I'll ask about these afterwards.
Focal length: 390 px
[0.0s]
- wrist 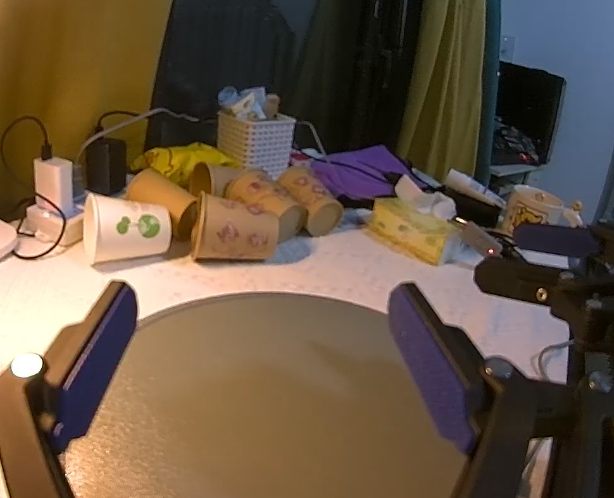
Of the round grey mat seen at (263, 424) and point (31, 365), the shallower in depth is point (31, 365).
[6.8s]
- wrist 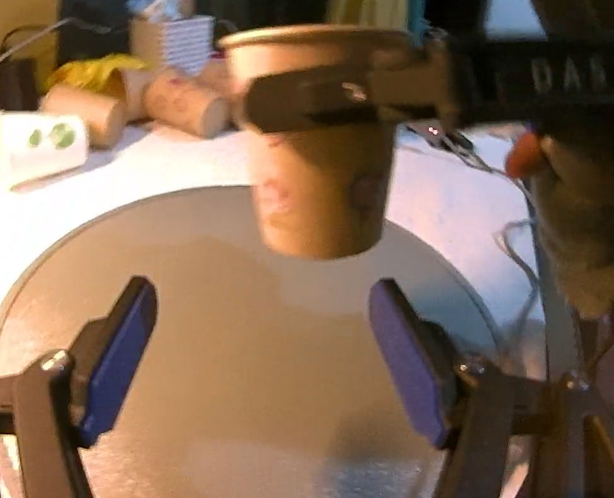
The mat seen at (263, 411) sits 183 millimeters from the camera.
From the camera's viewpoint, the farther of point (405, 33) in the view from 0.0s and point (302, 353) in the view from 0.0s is point (405, 33) in the view from 0.0s.
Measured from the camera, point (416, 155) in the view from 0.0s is 1263 millimeters away.
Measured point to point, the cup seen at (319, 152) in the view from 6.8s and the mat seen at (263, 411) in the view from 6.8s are 131 millimeters apart.
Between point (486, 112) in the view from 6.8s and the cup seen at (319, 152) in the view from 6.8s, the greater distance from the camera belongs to the cup seen at (319, 152) in the view from 6.8s.
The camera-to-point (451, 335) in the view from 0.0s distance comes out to 95 millimeters.
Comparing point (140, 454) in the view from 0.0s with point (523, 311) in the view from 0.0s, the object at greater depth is point (523, 311) in the view from 0.0s.
